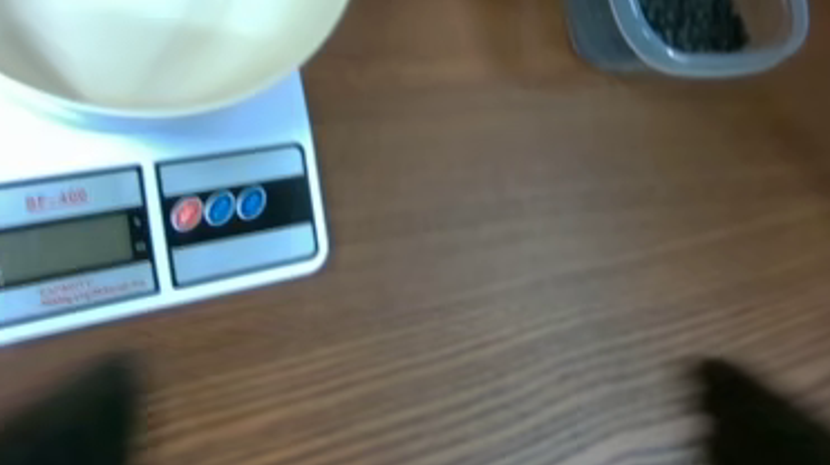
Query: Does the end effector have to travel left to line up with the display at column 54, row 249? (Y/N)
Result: Y.
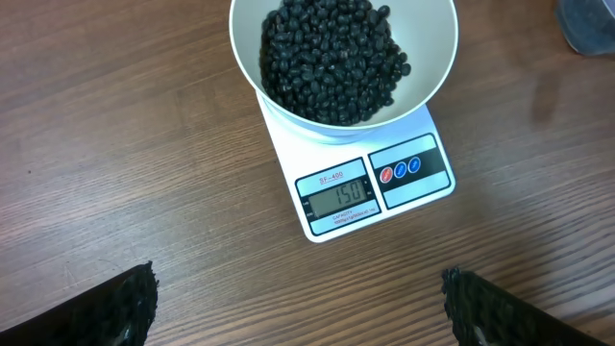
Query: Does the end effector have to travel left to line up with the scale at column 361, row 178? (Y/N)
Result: N.
